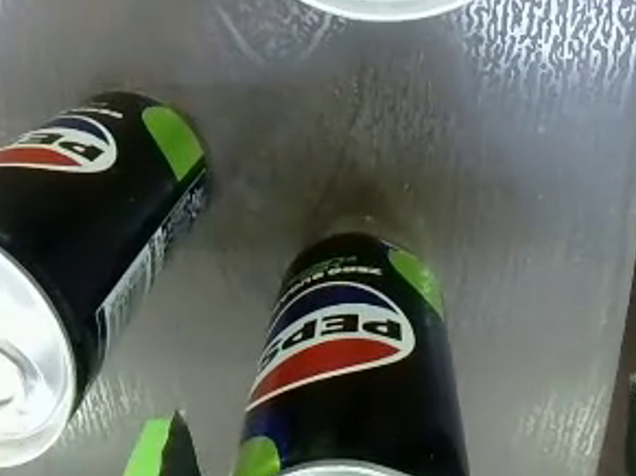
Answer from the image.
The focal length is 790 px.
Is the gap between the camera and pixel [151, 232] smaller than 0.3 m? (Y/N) Y
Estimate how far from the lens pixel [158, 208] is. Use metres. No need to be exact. 0.19 m
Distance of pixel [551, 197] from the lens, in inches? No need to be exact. 9 in
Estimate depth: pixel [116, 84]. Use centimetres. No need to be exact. 24 cm
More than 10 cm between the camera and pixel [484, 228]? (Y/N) Y
